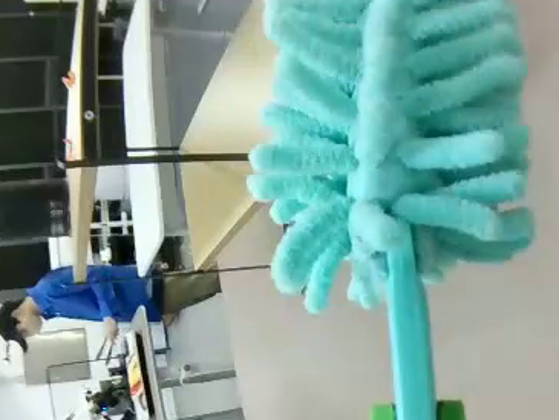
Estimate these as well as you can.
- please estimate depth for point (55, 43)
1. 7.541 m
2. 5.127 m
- 2.
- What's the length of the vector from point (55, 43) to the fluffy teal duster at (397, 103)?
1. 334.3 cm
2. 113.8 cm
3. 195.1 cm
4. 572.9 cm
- 4.
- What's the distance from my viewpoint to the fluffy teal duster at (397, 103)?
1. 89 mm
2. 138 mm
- 2.
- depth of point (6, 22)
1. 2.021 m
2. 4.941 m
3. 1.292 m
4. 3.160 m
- 2.
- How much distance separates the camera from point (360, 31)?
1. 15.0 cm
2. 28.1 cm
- 1.
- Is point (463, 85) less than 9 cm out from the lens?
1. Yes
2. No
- 2.
